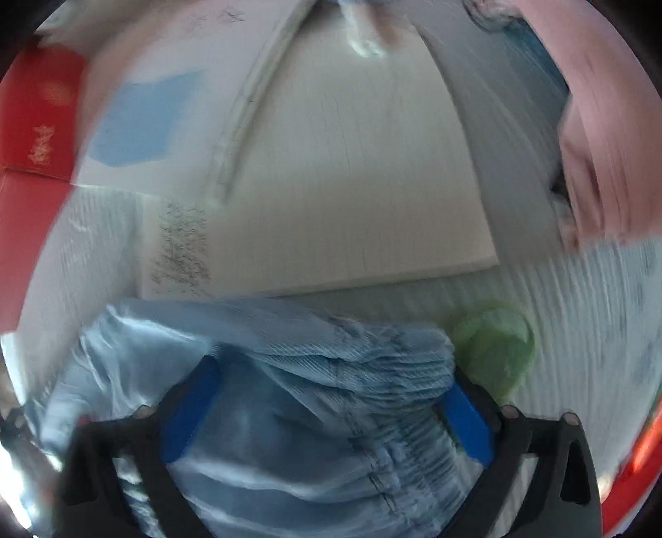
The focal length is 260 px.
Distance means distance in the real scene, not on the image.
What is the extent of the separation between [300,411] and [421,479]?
0.067 metres

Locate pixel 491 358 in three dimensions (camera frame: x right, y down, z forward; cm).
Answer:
(7.7, 3.6, 9.6)

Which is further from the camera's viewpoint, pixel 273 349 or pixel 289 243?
pixel 289 243

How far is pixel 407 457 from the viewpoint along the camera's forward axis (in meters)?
0.087

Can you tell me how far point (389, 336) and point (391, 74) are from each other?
131 mm

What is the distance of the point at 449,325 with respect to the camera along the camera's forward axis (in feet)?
0.354

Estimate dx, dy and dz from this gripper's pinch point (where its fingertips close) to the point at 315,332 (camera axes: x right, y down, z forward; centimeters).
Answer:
(-0.5, -1.8, -3.8)

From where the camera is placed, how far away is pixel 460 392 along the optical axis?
0.266ft

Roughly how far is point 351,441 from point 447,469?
0.051 metres

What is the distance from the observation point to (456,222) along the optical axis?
0.104 m

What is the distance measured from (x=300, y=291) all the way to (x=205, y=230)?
58 mm

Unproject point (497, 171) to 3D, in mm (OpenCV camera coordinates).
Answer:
(87, -55, 99)

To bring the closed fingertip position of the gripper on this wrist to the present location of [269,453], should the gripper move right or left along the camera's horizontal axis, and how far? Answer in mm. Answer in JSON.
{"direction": "left", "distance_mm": 26}

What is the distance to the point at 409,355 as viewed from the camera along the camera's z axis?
0.290 feet

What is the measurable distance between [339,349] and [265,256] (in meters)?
0.055

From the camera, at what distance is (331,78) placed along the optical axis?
0.103m

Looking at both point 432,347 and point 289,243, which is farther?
point 289,243

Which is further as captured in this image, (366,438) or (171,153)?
(171,153)

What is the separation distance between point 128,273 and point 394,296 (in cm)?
15.6

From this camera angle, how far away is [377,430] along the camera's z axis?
92mm

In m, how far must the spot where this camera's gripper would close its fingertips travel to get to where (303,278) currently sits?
0.042

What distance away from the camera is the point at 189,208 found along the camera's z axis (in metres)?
0.117

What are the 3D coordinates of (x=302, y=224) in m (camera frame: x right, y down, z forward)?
(-0.011, -0.025, 0.112)

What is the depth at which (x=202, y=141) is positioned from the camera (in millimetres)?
111

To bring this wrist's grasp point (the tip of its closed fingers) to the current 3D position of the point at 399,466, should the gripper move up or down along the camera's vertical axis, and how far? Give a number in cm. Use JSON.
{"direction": "down", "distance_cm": 4.4}
